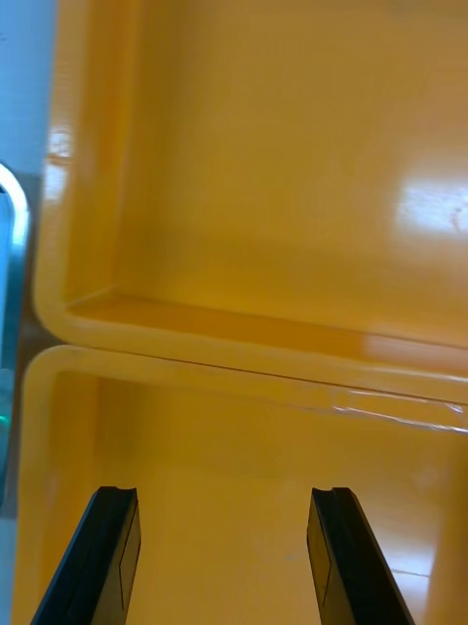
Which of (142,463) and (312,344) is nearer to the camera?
(312,344)

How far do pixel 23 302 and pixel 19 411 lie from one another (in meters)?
0.078

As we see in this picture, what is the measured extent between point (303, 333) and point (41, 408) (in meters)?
0.158

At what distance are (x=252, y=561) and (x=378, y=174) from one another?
11.53 inches

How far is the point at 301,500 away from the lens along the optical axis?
0.282m

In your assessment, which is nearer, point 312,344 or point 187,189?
point 312,344

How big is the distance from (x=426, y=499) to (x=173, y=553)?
0.194m

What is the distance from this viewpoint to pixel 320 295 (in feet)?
0.852

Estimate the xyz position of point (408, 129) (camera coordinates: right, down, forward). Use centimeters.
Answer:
(11.5, -11.6, 24.1)

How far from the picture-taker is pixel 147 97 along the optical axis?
0.245 m

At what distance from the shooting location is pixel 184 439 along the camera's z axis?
279 mm

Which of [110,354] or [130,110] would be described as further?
[130,110]

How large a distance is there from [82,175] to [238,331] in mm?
120

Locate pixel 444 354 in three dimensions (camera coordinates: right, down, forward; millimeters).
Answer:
(136, 27, 238)

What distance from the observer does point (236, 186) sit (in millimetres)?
251

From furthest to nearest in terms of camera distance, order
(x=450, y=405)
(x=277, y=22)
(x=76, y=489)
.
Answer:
(x=76, y=489)
(x=277, y=22)
(x=450, y=405)

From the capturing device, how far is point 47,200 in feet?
0.639

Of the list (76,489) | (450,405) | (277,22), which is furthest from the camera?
(76,489)

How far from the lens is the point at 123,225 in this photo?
0.258 m

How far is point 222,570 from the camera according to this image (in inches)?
11.56

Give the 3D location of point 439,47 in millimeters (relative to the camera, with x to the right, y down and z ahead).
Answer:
(131, -162, 233)

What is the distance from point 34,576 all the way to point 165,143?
0.915 feet

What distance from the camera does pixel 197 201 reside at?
0.254 metres
